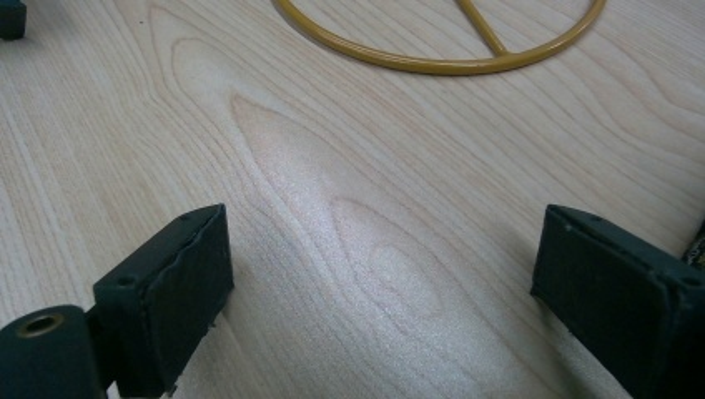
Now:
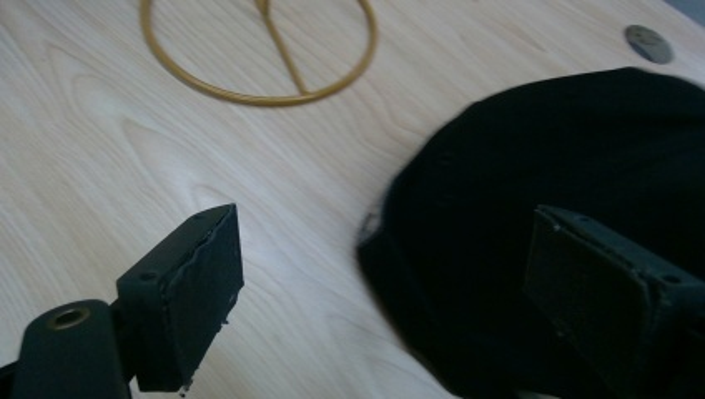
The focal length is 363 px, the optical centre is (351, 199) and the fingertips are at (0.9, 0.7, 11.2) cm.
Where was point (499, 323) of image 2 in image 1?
out of view
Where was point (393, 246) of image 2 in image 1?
out of view
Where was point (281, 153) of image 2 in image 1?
[476, 149]
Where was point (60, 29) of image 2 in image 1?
out of view
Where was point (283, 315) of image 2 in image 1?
out of view
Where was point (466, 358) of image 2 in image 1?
out of view
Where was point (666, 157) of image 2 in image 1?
out of view
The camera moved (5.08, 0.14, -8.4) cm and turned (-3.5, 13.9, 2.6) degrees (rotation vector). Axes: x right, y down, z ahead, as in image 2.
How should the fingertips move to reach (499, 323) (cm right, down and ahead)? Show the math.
Same point in image 1: out of view, so can't triangulate
Depth by eye ≈ 17.2 cm
Right of the camera = (x - centre x) * depth / focal length = (499 - 351) * 17.2 / 363 = 7.0 cm
Down from the camera = (y - centre y) * depth / focal length = (323 - 199) * 17.2 / 363 = 5.9 cm
Offset = (right, down, depth) - fingertips = (7.0, 5.9, 17.2) - (0.9, 0.7, 11.2) = (6.1, 5.2, 6.0) cm
If I closed now, would that point be between the fingertips? no
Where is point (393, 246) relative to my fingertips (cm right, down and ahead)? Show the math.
Same point in image 1: out of view, so can't triangulate
Depth by eye ≈ 17.8 cm
Right of the camera = (x - centre x) * depth / focal length = (393 - 351) * 17.8 / 363 = 2.1 cm
Down from the camera = (y - centre y) * depth / focal length = (246 - 199) * 17.8 / 363 = 2.3 cm
Offset = (right, down, depth) - fingertips = (2.1, 2.3, 17.8) - (0.9, 0.7, 11.2) = (1.2, 1.6, 6.6) cm
If I closed now, would that point be between the fingertips? no
